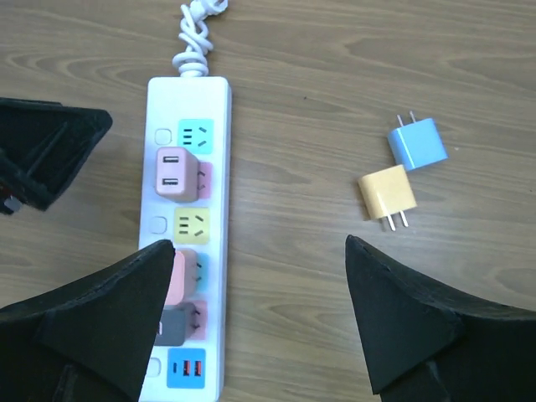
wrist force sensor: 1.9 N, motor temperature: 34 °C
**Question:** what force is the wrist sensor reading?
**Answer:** the wrist force sensor reads 1.9 N.

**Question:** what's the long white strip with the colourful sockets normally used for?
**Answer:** powering several devices at once

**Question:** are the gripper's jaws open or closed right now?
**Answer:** the gripper is open.

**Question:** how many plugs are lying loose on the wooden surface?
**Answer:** two plugs

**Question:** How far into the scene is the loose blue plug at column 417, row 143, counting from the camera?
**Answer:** roughly 12.1 inches

